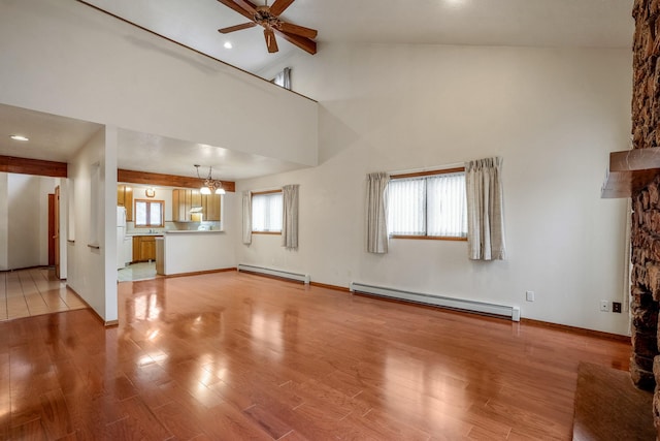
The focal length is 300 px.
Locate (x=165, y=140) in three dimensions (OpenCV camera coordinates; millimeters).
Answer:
(-2313, -1117, 4234)

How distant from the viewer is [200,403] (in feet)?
6.91

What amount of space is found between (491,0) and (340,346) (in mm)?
3974

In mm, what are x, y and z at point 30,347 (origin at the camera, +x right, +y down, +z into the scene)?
(-3032, 1284, 3047)

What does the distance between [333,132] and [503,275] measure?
12.6 ft

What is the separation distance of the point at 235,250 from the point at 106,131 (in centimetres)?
502

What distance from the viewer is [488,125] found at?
4.16 metres

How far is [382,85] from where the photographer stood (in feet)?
17.4

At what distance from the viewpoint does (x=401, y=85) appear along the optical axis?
503 cm

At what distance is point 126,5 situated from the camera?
5.24 metres

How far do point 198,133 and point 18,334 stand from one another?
10.3 feet

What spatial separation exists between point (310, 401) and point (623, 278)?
3598 millimetres

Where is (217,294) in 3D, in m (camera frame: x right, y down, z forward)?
(-2.02, 1.33, 5.38)

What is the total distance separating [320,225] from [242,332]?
305 cm

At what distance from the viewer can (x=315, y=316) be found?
165 inches

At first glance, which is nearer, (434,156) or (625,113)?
(625,113)

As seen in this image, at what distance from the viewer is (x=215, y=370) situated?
8.50ft

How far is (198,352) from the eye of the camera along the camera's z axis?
295 cm

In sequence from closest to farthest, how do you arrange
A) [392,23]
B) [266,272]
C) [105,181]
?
[105,181]
[392,23]
[266,272]

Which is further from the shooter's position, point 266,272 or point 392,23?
point 266,272

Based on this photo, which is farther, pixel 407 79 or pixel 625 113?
pixel 407 79

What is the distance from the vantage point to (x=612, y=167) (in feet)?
4.27

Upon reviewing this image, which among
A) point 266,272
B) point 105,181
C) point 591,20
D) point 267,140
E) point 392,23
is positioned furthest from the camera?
point 266,272
